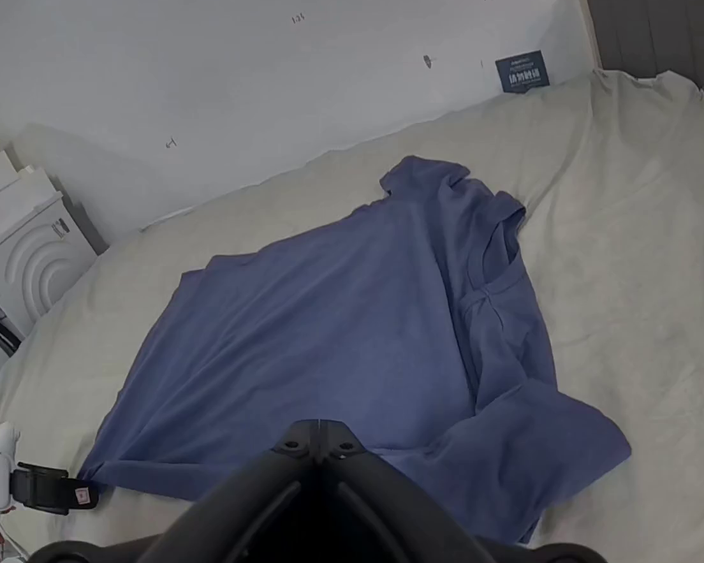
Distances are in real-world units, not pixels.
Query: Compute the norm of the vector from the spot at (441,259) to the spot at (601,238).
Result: Straight line: 200mm.
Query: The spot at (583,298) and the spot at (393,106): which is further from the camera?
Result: The spot at (393,106), I'd say.
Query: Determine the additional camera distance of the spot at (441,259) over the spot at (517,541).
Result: Approximately 256mm.
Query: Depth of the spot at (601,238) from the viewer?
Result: About 365mm from the camera.
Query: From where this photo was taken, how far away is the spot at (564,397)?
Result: About 232mm from the camera.
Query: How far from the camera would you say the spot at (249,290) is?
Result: I'd estimate 560mm.
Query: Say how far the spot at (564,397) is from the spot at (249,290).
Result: About 464mm.
